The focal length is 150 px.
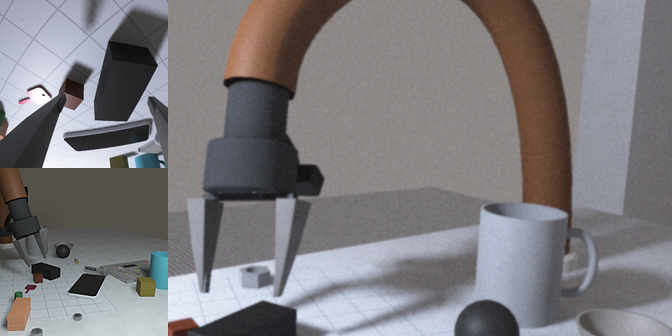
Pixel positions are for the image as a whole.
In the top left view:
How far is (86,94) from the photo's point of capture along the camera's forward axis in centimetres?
18.3

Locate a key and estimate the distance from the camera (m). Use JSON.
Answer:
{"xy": [37, 96], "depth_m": 0.183}

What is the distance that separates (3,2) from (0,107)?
0.534 feet

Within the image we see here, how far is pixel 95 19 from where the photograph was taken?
11.7 centimetres

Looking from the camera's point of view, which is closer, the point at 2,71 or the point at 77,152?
the point at 2,71

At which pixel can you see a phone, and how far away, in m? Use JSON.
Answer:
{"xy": [108, 137], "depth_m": 0.249}

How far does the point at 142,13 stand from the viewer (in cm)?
11.0

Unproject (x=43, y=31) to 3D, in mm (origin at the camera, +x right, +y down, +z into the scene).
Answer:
(-38, -47, 126)

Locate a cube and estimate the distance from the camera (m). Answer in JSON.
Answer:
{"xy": [72, 93], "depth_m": 0.153}

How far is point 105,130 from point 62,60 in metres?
0.148

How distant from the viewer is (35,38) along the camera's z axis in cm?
13.1

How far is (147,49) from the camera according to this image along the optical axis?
130 mm

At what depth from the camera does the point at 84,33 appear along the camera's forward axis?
0.126 m

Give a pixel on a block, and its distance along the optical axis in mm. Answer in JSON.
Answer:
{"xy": [122, 81], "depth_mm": 124}

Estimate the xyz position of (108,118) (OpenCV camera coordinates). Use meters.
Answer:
(0.028, 0.040, 0.165)

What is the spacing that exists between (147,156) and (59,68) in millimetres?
354

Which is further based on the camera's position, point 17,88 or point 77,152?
point 77,152

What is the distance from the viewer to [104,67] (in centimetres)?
13.9

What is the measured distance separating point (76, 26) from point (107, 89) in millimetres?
62

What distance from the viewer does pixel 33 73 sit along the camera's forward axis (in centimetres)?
16.1
